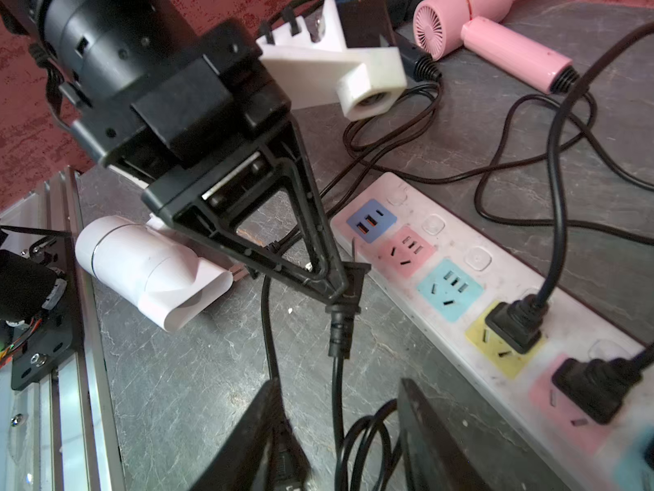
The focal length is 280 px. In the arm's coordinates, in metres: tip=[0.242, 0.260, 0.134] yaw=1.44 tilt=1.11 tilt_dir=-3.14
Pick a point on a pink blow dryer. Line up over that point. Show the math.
Pink blow dryer: pixel (449, 23)
Spot straight below the gripper: (383, 424)
Offset right in the image ≈ 0.122 m
Offset up in the image ≈ 0.384 m
Image right, in the arm's axes = (cos(yaw), sin(yaw)) = (cos(1.44), sin(1.44)) = (0.130, 0.991)
Image up, in the arm's axes = (-sin(yaw), cos(yaw)) = (-0.991, 0.130)
Move = offset right × image right + offset up × image up = 0.122 × (0.130, 0.991) + 0.384 × (-0.991, 0.130) = (-0.365, 0.171) m
Goal = tip + move = (0.242, 0.260) + (-0.365, 0.171) = (-0.123, 0.431) m
Distance to move = √((-0.365)² + 0.171²) = 0.403 m
Lined up before moving (within 0.02 m)? 0.403 ≥ 0.02, so no
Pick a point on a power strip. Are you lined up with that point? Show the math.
Power strip: pixel (441, 270)
Spot straight below the gripper: (383, 424)
Offset right in the image ≈ 0.053 m
Offset up in the image ≈ 0.089 m
Image right, in the arm's axes = (cos(yaw), sin(yaw)) = (cos(1.44), sin(1.44)) = (0.130, 0.991)
Image up, in the arm's axes = (-sin(yaw), cos(yaw)) = (-0.991, 0.130)
Move = offset right × image right + offset up × image up = 0.053 × (0.130, 0.991) + 0.089 × (-0.991, 0.130) = (-0.081, 0.064) m
Goal = tip + move = (0.242, 0.260) + (-0.081, 0.064) = (0.161, 0.324) m
Distance to move = √((-0.081)² + 0.064²) = 0.103 m
Lined up (within 0.02 m)? 0.103 ≥ 0.02, so no
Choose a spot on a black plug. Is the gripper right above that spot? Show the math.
Black plug: pixel (514, 321)
Spot straight below the gripper: (383, 424)
Offset right in the image ≈ 0.082 m
Offset up in the image ≈ 0.041 m
Image right, in the arm's axes = (cos(yaw), sin(yaw)) = (cos(1.44), sin(1.44)) = (0.130, 0.991)
Image up, in the arm's axes = (-sin(yaw), cos(yaw)) = (-0.991, 0.130)
Move = offset right × image right + offset up × image up = 0.082 × (0.130, 0.991) + 0.041 × (-0.991, 0.130) = (-0.030, 0.087) m
Goal = tip + move = (0.242, 0.260) + (-0.030, 0.087) = (0.212, 0.347) m
Distance to move = √((-0.030)² + 0.087²) = 0.092 m
Lined up (within 0.02 m)? 0.092 ≥ 0.02, so no
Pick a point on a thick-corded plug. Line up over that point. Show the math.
Thick-corded plug: pixel (596, 382)
Spot straight below the gripper: (383, 424)
Offset right in the image ≈ 0.107 m
Offset up in the image ≈ 0.011 m
Image right, in the arm's axes = (cos(yaw), sin(yaw)) = (cos(1.44), sin(1.44)) = (0.130, 0.991)
Image up, in the arm's axes = (-sin(yaw), cos(yaw)) = (-0.991, 0.130)
Move = offset right × image right + offset up × image up = 0.107 × (0.130, 0.991) + 0.011 × (-0.991, 0.130) = (0.003, 0.107) m
Goal = tip + move = (0.242, 0.260) + (0.003, 0.107) = (0.245, 0.367) m
Distance to move = √(0.003² + 0.107²) = 0.107 m
Lined up before moving (within 0.02 m)? 0.107 ≥ 0.02, so no
